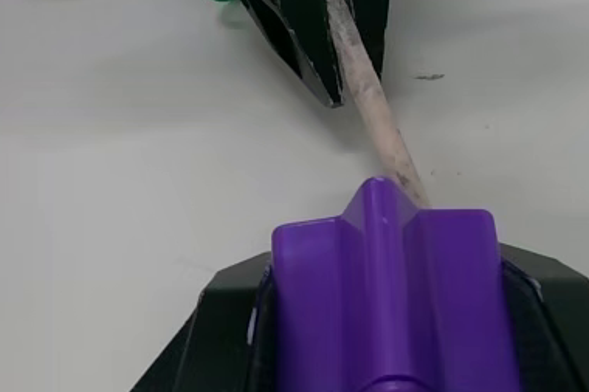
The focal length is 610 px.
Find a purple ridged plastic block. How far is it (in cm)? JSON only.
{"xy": [394, 324], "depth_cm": 7.0}
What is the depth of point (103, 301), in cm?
10.5
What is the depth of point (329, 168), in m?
0.114
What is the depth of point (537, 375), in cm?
7.0
